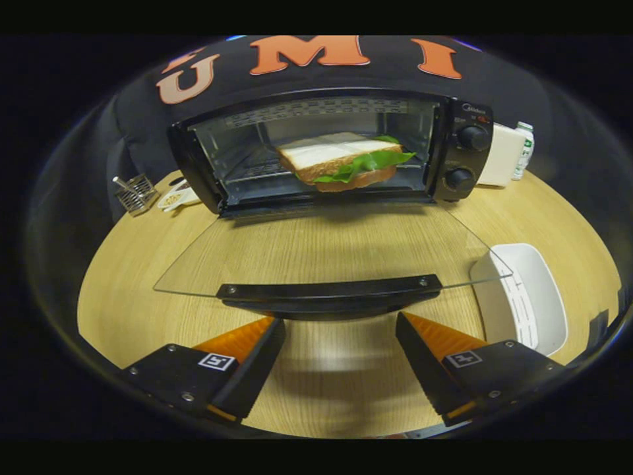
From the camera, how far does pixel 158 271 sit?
0.282m

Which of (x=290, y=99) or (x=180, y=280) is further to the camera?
(x=180, y=280)

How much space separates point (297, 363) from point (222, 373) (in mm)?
110

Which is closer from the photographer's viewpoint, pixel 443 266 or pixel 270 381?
pixel 270 381

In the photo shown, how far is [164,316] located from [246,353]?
0.213 meters

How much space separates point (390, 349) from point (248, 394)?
126 mm

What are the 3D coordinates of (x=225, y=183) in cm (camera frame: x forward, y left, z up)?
(29.2, 13.7, 9.1)

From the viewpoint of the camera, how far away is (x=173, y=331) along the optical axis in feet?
0.646

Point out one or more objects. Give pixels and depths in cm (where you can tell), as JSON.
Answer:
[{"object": "small dish", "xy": [179, 196], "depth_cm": 45.9}, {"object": "white box", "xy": [500, 154], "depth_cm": 24.4}, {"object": "door handle", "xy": [330, 293]}, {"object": "wire basket", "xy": [136, 192]}, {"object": "white tray", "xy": [529, 296]}, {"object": "bottle", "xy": [525, 148]}]

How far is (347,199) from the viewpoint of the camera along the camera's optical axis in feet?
0.902

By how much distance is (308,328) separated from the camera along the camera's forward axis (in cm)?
18.1

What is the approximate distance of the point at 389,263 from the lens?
221 mm

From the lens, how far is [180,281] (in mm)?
252

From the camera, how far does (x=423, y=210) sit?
11.10 inches

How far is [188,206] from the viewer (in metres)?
0.431

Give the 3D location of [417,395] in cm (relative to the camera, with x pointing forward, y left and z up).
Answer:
(11.0, -7.5, -14.3)

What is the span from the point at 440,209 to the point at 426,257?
11.4 cm

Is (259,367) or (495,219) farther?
(495,219)
